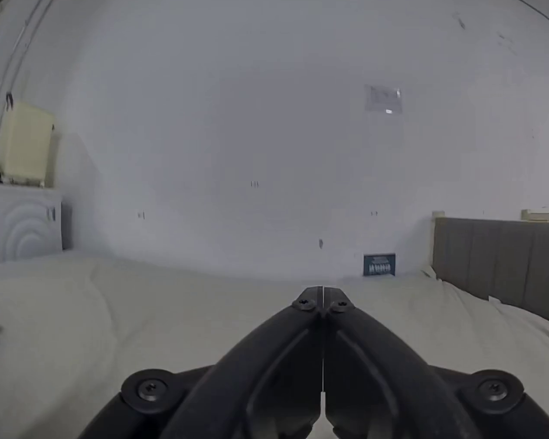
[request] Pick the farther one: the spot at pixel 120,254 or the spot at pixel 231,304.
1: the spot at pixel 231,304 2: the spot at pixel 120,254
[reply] 2
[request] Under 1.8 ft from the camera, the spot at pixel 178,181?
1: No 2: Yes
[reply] 1
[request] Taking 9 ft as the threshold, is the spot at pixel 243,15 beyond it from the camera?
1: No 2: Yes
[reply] 1
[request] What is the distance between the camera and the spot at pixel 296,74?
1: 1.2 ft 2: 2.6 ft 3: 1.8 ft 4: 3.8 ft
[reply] 4
